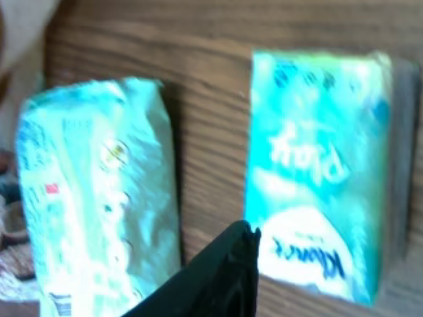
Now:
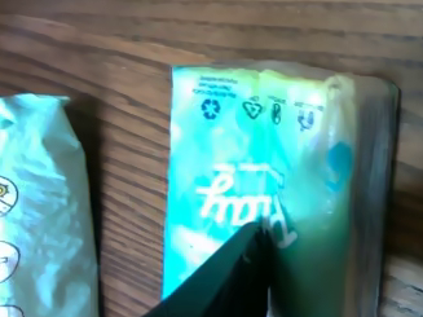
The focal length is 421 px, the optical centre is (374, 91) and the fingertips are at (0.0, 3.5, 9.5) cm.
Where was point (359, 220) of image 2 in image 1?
[393, 160]
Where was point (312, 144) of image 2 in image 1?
[361, 103]
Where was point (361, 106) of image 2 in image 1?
[395, 76]
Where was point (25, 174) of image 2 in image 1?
[134, 139]
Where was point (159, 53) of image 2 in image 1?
[231, 47]
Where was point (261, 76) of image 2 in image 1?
[319, 56]
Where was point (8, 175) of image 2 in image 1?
[123, 139]
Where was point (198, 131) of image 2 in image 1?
[272, 97]
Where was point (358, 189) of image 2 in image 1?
[394, 137]
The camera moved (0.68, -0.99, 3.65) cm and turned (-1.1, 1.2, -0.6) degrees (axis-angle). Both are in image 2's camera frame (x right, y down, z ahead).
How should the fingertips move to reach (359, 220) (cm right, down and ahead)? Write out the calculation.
Match in image 1: (393, 160)
Lens distortion: small
With the camera's turn undone = (393, 160) rotated by (1.1, -1.2, 0.6) degrees = (383, 152)
Disparity in y = 152 - 220 = -68 px
Pixels from centre = 152 - 91 = 61 px
Depth = (focal length × move down - pixels from centre × move ahead) / disparity = (421 × (-0.99) - 61 × 3.65) / (-68) = (-416.79 - 222.65) / (-68) = -639.44 / (-68) = 9.4 cm
Right of the camera = (x - centre x) × depth / focal length = (359 - 374) × 9.4 / 421 = -0.3 cm
Down from the camera = (y - centre y) × depth / focal length = (220 - 91) × 9.4 / 421 = 2.9 cm
From the fingertips = (right, down, depth) - fingertips = (-0.3, 2.9, 9.4) - (0.0, 3.5, 9.5) = (-0.3, -0.6, -0.1) cm
Is that point where the fingertips would close? yes
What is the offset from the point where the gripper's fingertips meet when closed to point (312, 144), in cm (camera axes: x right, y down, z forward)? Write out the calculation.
Match in image 1: (361, 103)
Lens distortion: small
With the camera's turn undone = (361, 103) rotated by (1.1, -1.2, 0.6) degrees = (352, 95)
Disparity in y = 95 - 144 = -49 px
Pixels from centre = 95 - 91 = 4 px
Depth = (focal length × move down - pixels from centre × move ahead) / disparity = (421 × (-0.99) - 4 × 3.65) / (-49) = (-416.79 - 14.6) / (-49) = -431.39 / (-49) = 8.8 cm
Right of the camera = (x - centre x) × depth / focal length = (312 - 374) × 8.8 / 421 = -1.3 cm
Down from the camera = (y - centre y) × depth / focal length = (144 - 91) × 8.8 / 421 = 1.1 cm
From the fingertips = (right, down, depth) - fingertips = (-1.3, 1.1, 8.8) - (0.0, 3.5, 9.5) = (-1.3, -2.4, -0.7) cm
Is that point where the fingertips would close? no
